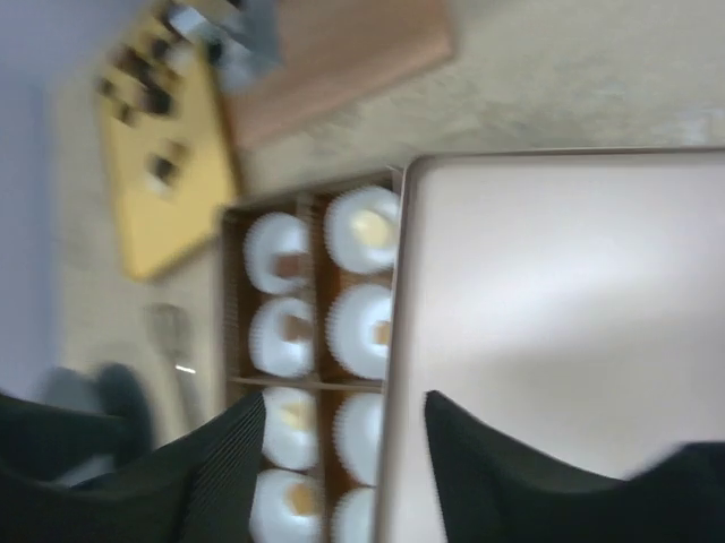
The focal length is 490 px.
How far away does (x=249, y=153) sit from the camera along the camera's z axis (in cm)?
51.3

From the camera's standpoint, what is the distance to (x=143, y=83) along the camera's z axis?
1.942 feet

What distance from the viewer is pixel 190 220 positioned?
542 millimetres

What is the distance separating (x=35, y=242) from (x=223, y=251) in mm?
524

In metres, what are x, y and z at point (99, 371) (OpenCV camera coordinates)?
(-0.366, 0.139, 0.670)

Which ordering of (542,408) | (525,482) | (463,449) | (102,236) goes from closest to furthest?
(525,482), (463,449), (542,408), (102,236)

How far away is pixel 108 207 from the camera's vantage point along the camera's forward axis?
67.7 cm

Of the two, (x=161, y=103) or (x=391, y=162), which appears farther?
(x=161, y=103)

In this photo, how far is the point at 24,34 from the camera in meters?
0.692

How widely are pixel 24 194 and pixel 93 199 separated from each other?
0.174 m

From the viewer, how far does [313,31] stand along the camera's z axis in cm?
45.4

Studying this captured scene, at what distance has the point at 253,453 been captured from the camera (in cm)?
11.3

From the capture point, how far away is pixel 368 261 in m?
0.397

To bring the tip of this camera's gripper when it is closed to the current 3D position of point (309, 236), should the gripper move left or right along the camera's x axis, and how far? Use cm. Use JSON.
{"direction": "left", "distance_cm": 3.8}

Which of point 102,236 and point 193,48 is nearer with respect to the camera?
point 193,48

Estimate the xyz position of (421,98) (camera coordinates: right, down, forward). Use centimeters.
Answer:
(4.8, -13.9, 39.8)

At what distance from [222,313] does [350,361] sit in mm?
134

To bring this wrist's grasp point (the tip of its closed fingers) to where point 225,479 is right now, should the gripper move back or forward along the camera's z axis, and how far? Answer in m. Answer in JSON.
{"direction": "back", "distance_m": 0.059}

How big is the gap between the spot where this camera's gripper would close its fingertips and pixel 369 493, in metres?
0.273

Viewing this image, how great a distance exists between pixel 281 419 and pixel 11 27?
0.675 m

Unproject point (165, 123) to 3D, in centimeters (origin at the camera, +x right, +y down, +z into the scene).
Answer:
(-23.2, -17.4, 57.5)

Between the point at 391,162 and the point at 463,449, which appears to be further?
the point at 391,162

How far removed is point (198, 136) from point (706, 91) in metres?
0.456

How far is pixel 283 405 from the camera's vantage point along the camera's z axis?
44.1 cm

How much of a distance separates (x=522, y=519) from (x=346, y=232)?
35.3 cm

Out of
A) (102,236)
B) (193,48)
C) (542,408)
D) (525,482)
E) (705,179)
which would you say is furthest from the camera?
(102,236)

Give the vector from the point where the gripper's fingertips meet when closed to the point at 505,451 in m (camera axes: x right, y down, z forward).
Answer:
(0.031, -0.005, -0.056)
